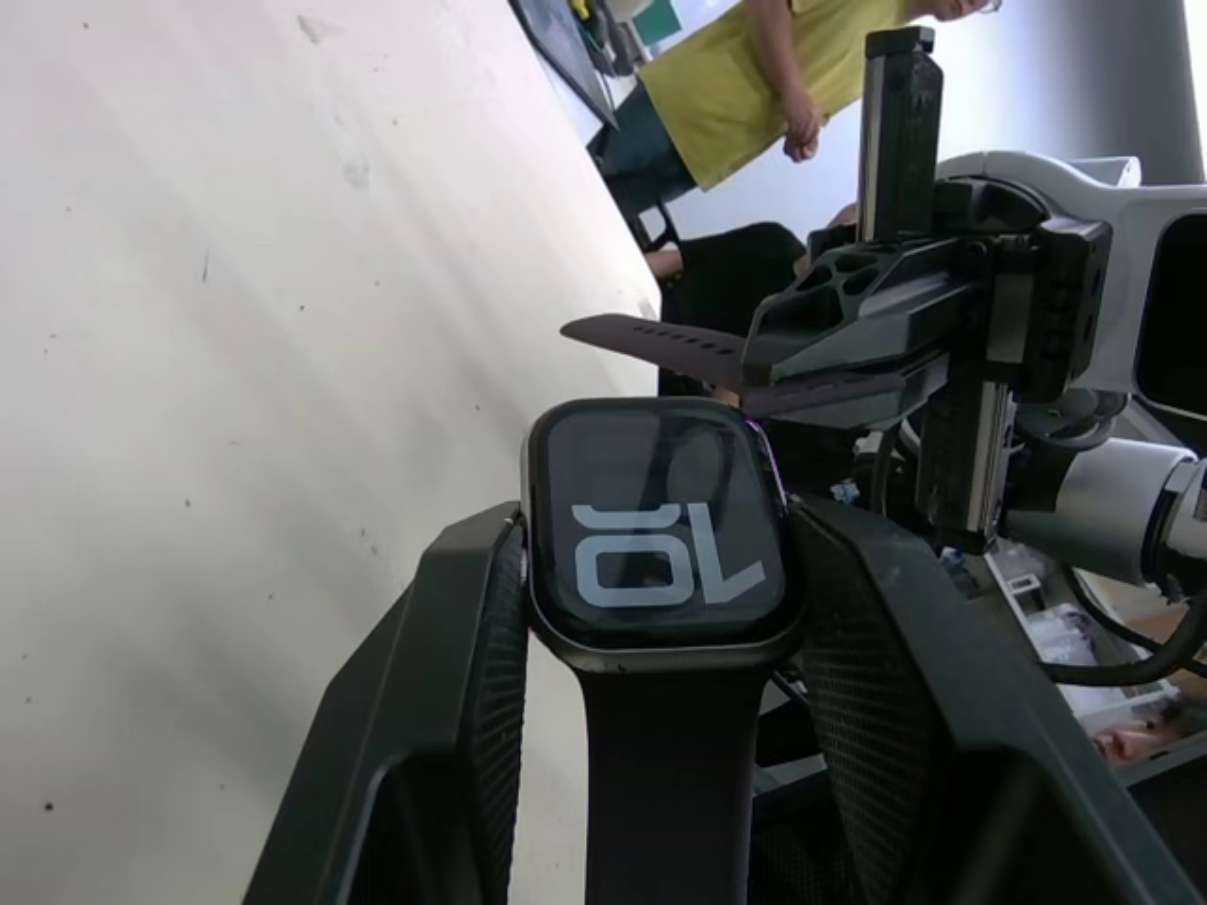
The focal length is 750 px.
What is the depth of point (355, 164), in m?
0.244
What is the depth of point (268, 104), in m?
0.215
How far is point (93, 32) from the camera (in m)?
0.165
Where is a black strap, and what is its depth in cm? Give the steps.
Location: (672, 736)
Opposite edges: (590, 789), (750, 788)
Span in the image = √((750 − 590)² + (789 − 788)²) = 160 px
Actual span ≈ 2.0 cm
Depth = focal length × actual span ÷ span in the image = 750 × 2.0 ÷ 160 = 9.4 cm
